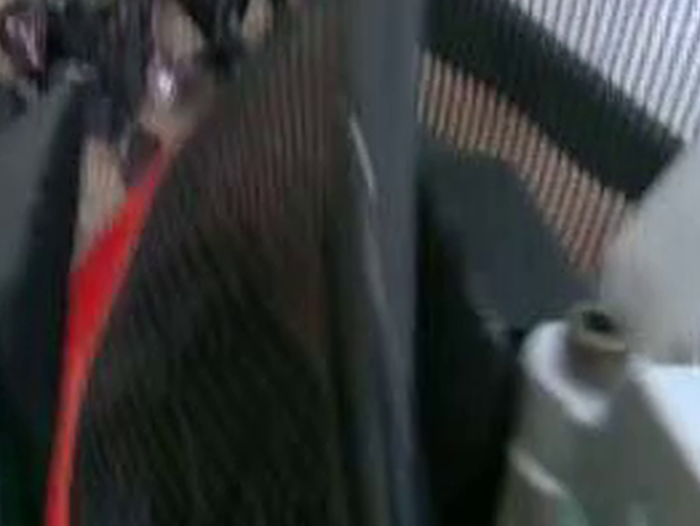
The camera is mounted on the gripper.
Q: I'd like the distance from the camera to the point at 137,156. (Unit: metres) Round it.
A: 0.37 m
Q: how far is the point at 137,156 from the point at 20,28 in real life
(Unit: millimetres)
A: 67 mm
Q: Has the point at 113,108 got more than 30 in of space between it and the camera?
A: No
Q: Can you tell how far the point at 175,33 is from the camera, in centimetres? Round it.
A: 40 cm
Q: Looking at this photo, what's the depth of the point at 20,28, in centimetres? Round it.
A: 34 cm
